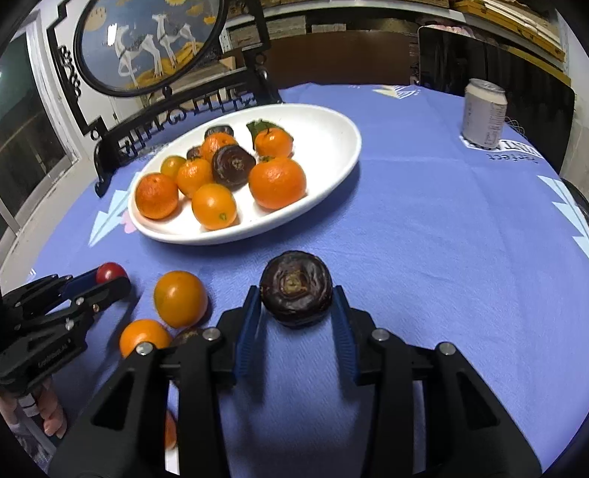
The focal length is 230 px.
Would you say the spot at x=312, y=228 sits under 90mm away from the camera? no
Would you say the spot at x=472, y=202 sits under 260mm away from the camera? yes
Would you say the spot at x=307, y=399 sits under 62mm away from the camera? no
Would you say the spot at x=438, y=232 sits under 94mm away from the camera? no
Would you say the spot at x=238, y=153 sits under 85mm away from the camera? no
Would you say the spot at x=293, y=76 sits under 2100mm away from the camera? yes
